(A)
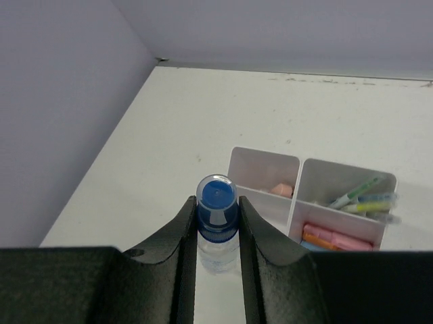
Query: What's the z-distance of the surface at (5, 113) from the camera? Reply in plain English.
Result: The estimated depth of the surface at (5, 113) from the camera is 21.5 inches.
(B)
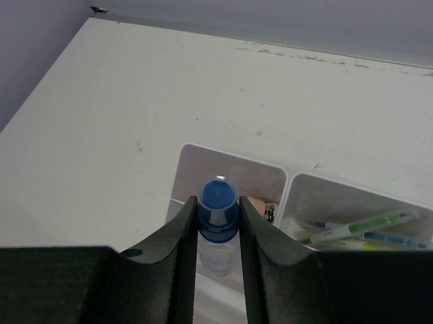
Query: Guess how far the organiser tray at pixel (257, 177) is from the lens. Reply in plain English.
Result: From the lens, the organiser tray at pixel (257, 177) is about 9.0 inches away.
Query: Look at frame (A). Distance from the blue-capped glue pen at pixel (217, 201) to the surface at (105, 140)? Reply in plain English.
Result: Measured in 3D, the distance from the surface at (105, 140) to the blue-capped glue pen at pixel (217, 201) is 27.9 inches.
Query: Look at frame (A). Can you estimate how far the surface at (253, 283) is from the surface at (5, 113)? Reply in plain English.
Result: The straight-line distance between the surface at (5, 113) and the surface at (253, 283) is 26.4 inches.
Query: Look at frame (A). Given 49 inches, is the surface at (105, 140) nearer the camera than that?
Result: Yes.
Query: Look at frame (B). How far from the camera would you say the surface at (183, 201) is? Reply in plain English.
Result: From where the picture was taken, the surface at (183, 201) is about 9.6 inches away.
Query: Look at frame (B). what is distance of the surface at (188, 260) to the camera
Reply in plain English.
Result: The estimated depth of the surface at (188, 260) from the camera is 3.7 inches.
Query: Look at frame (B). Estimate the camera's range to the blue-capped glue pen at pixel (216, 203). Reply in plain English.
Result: The scene depth at the blue-capped glue pen at pixel (216, 203) is 5.0 inches.
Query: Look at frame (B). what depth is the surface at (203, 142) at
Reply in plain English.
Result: The surface at (203, 142) appears at a camera distance of 15.2 inches.
